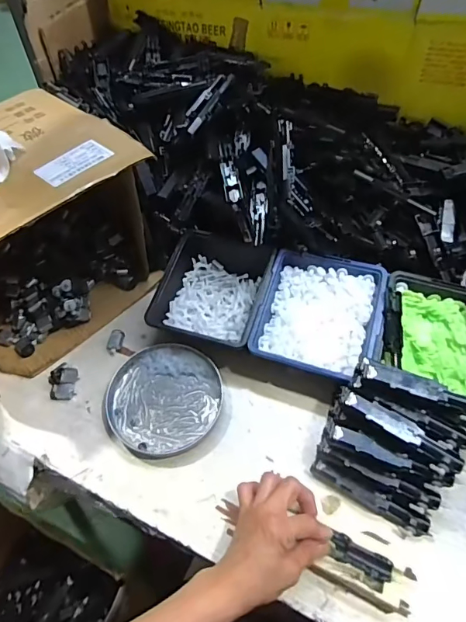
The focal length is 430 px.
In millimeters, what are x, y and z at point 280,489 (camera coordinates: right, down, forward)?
(44, 173, 458)

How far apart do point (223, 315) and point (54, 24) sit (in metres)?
0.538

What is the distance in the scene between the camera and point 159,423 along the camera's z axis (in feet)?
1.836

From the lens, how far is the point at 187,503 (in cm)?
50.8

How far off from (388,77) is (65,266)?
57.4 cm

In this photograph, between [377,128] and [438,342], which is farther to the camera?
[377,128]

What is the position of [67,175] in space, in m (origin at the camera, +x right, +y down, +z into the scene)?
(-0.201, -0.165, 0.496)

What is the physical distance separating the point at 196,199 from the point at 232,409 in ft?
0.991

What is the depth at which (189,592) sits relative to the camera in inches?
16.24

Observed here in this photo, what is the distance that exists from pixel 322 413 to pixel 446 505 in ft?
0.492

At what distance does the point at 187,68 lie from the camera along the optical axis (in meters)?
0.648

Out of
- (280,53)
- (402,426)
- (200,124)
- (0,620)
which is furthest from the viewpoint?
(0,620)

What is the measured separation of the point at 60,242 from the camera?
27.31 inches

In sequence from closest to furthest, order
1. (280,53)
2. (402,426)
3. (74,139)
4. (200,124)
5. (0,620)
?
(402,426)
(74,139)
(200,124)
(280,53)
(0,620)

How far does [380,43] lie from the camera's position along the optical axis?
0.602 m

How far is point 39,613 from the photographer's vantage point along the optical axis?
0.901 metres

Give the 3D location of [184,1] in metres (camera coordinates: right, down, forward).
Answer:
(-0.080, -0.506, 0.653)

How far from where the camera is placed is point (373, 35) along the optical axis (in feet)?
1.958

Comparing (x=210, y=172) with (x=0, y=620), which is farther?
(x=0, y=620)

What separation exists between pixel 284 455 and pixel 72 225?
0.489 meters

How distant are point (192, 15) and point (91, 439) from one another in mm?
667

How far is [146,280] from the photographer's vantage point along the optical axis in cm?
68.3
